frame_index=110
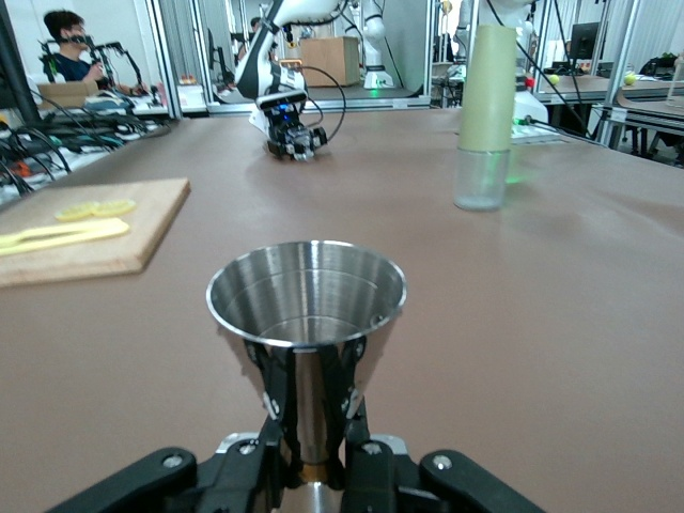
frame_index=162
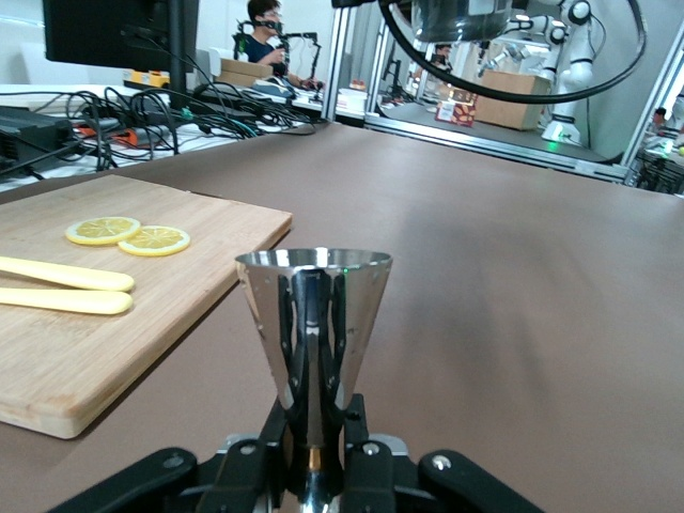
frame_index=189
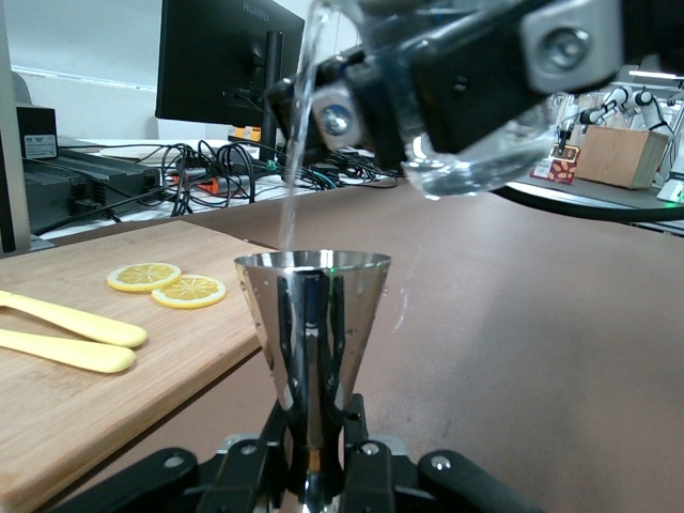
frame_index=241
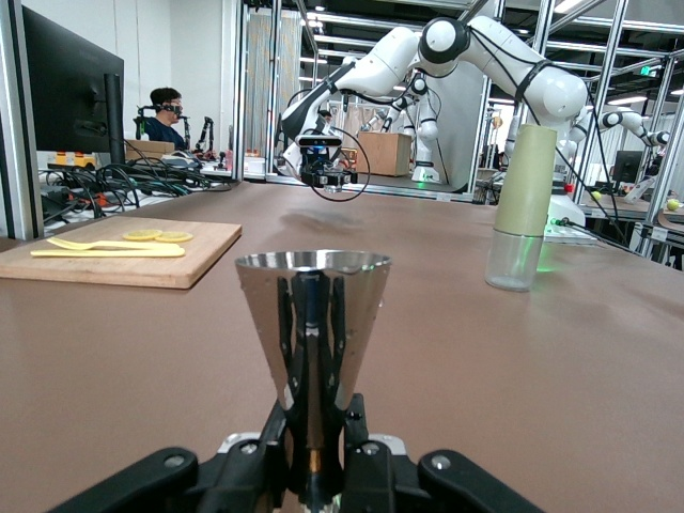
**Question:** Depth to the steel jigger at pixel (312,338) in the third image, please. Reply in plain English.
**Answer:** Seen from the camera, the steel jigger at pixel (312,338) in the third image lies at a depth of 10.9 centimeters.

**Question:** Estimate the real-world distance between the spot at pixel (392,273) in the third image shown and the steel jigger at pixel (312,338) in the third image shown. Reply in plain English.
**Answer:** The estimated distance from the steel jigger at pixel (312,338) in the third image shown to the spot at pixel (392,273) in the third image shown is 42.0 centimeters.

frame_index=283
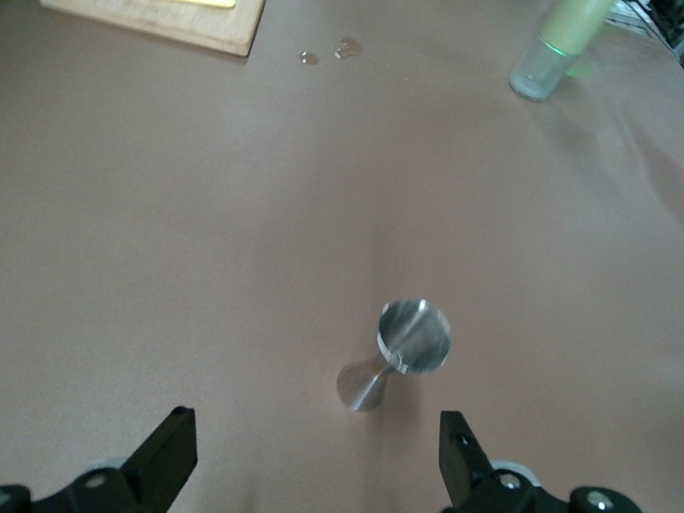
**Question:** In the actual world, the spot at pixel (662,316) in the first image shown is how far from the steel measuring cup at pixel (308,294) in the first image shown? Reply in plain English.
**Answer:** Between the spot at pixel (662,316) in the first image shown and the steel measuring cup at pixel (308,294) in the first image shown, the distance is 34.7 centimeters.

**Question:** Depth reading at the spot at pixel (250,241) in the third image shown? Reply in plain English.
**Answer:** The spot at pixel (250,241) in the third image shown sits 52.8 centimeters from the camera.

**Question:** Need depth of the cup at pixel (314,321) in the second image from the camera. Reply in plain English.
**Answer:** The distance between the lens and the cup at pixel (314,321) in the second image is 10.4 centimeters.

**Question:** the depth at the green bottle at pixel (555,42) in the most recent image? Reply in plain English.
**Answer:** The estimated depth of the green bottle at pixel (555,42) in the most recent image from the camera is 60.3 centimeters.

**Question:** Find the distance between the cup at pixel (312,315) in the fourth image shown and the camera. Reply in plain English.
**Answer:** The cup at pixel (312,315) in the fourth image shown appears at a camera distance of 10.5 centimeters.

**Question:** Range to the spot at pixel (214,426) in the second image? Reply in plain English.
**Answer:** The spot at pixel (214,426) in the second image appears at a camera distance of 22.2 centimeters.

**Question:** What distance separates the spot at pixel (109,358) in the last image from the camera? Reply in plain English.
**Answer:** The range from the camera to the spot at pixel (109,358) in the last image is 30.5 centimeters.

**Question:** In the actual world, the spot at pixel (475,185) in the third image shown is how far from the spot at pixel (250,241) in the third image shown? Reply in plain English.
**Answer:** From the spot at pixel (475,185) in the third image shown to the spot at pixel (250,241) in the third image shown it is 41.5 centimeters.

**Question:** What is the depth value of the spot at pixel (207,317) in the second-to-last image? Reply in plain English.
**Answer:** The range from the camera to the spot at pixel (207,317) in the second-to-last image is 42.0 centimeters.

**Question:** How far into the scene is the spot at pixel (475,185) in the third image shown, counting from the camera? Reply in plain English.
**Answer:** The range from the camera to the spot at pixel (475,185) in the third image shown is 14.8 centimeters.

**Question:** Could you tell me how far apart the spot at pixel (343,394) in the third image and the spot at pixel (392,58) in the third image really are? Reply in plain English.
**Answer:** Measured point to point, the spot at pixel (343,394) in the third image and the spot at pixel (392,58) in the third image are 10.1 centimeters apart.

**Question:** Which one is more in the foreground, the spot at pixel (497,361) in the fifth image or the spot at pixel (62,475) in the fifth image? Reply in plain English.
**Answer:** In the depth comparison of the spot at pixel (497,361) in the fifth image and the spot at pixel (62,475) in the fifth image, the closer one is the spot at pixel (62,475) in the fifth image.

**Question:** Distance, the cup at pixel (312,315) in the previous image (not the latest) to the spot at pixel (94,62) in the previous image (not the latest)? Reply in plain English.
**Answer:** Measured in 3D, the distance from the cup at pixel (312,315) in the previous image (not the latest) to the spot at pixel (94,62) in the previous image (not the latest) is 146.2 centimeters.

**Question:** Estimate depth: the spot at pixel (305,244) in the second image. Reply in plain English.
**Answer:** The spot at pixel (305,244) in the second image lies at roughly 46.6 centimeters from the camera.

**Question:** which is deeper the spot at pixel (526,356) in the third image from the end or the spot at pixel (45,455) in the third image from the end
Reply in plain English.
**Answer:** Out of the spot at pixel (526,356) in the third image from the end and the spot at pixel (45,455) in the third image from the end, the one further from the camera is the spot at pixel (526,356) in the third image from the end.

